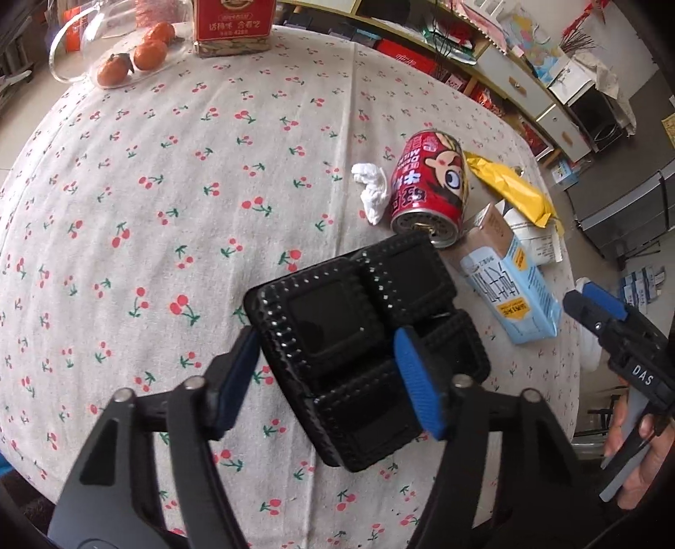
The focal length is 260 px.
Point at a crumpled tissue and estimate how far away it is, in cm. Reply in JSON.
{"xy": [371, 190], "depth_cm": 16.0}
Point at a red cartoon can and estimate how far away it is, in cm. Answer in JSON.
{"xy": [430, 186], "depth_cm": 15.3}
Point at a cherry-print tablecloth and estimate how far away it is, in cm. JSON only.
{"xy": [148, 220], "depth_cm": 13.4}
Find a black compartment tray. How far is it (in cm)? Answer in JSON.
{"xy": [338, 321], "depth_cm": 10.8}
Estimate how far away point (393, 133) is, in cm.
22.3
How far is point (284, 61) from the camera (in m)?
0.215
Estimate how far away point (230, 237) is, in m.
0.146
